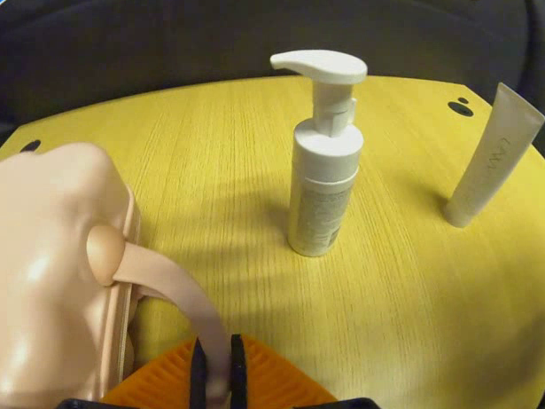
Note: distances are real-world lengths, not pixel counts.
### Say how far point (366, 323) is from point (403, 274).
6.4 cm.

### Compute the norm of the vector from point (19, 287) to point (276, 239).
21.5 cm.

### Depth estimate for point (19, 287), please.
8.8 cm.

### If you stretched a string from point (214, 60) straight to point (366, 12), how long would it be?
28.8 cm.

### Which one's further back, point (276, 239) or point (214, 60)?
Point (214, 60).

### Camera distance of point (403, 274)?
23.8 cm.

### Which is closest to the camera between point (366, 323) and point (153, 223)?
Point (366, 323).

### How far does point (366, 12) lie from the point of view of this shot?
35.9 cm.

